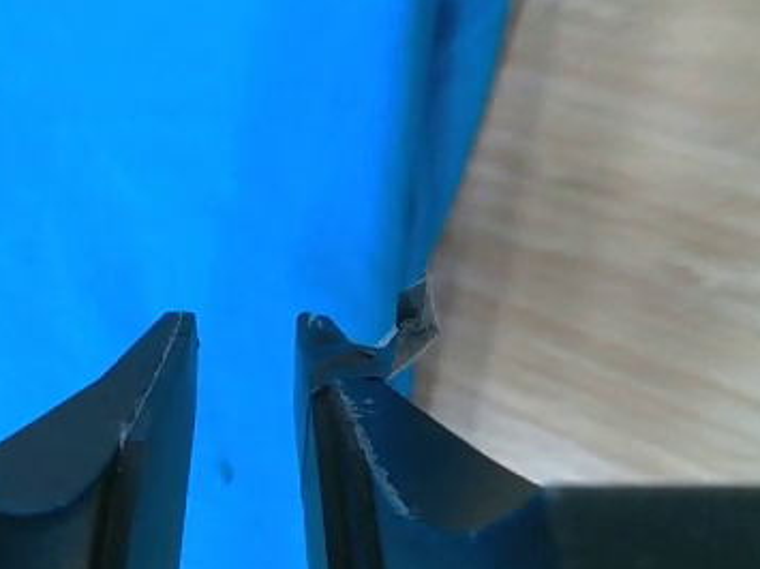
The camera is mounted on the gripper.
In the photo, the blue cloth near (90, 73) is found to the left of the gripper.
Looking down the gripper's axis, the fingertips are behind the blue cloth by 0.090 m.
